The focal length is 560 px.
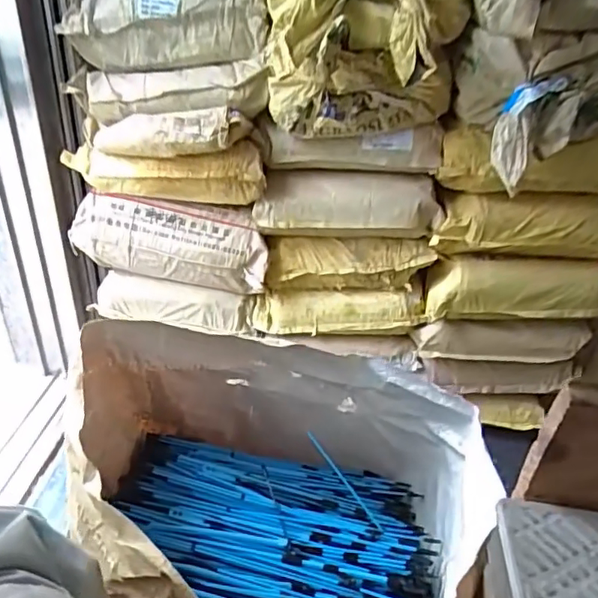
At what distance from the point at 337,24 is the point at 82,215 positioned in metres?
0.670

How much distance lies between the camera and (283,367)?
0.640 m

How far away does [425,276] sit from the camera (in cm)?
137.5

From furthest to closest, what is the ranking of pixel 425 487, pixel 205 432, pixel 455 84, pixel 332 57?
pixel 455 84 > pixel 332 57 > pixel 205 432 > pixel 425 487

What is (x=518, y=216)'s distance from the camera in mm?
1212

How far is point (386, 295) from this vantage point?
1.347 metres

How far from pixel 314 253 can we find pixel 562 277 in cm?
54.6

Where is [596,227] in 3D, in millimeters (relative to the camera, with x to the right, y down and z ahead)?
(605, -139, 1206)

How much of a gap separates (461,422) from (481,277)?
76.3cm

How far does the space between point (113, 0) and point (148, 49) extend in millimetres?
103

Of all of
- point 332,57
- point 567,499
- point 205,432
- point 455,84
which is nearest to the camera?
point 567,499

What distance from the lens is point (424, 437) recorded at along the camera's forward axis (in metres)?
0.625

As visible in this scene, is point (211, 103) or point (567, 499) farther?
point (211, 103)

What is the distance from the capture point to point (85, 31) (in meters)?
1.093

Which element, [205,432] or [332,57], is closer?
[205,432]

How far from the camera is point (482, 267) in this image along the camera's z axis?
1300mm

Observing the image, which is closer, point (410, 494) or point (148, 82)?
point (410, 494)

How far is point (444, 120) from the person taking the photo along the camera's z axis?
120.3 centimetres

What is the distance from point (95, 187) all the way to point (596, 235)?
107.4cm

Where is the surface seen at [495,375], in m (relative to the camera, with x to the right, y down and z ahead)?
(0.478, 0.192, 1.383)

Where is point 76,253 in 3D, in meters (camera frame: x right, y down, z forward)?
(-0.554, -0.111, 1.368)

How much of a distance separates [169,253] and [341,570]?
91.8 centimetres

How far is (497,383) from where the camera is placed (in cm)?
139.0
